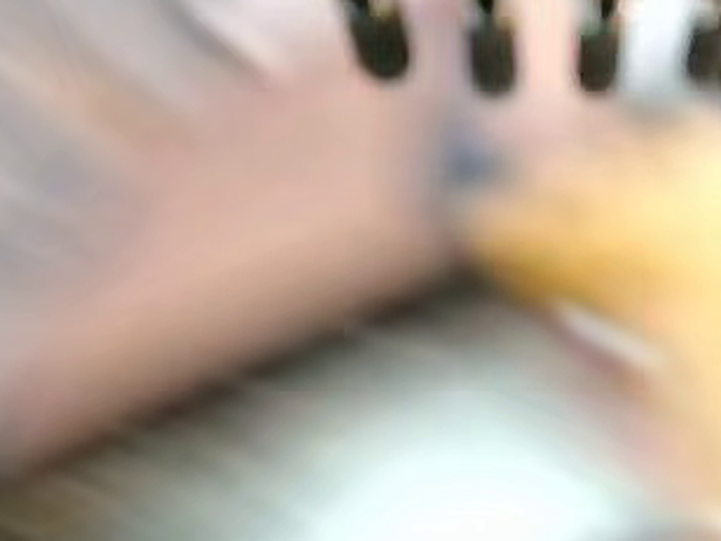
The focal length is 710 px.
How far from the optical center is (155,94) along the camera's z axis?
1049 mm

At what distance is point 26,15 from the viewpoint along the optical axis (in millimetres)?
915

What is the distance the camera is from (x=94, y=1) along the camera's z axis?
1028 millimetres

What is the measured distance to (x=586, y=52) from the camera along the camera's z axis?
185 mm

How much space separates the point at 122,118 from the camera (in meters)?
0.980
